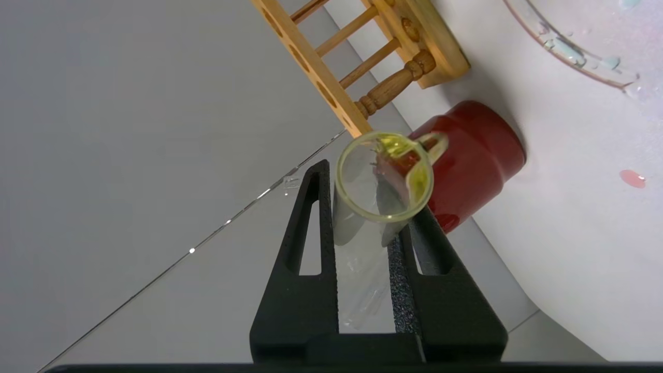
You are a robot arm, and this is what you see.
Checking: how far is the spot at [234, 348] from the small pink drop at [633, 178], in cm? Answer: roughly 48.7 centimetres
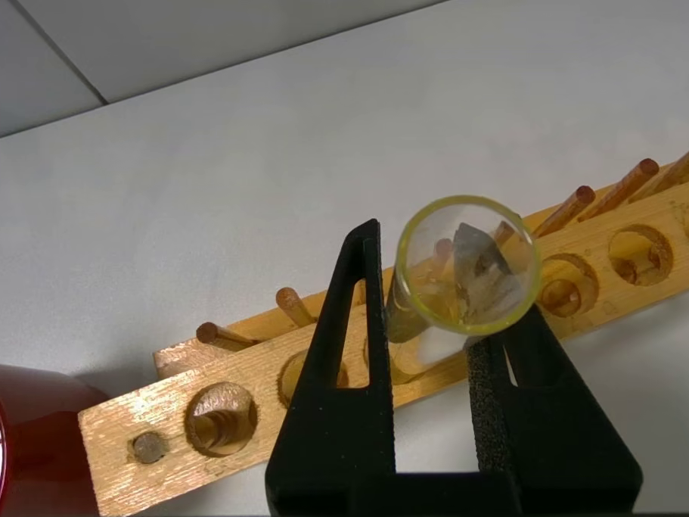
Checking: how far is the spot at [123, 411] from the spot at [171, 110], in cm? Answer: roughly 19.9 centimetres
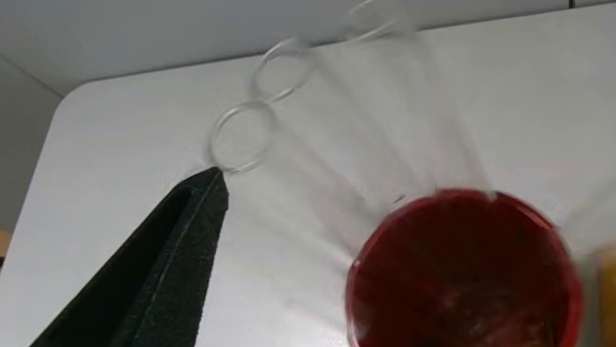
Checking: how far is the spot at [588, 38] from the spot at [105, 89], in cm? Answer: roughly 36.0 centimetres
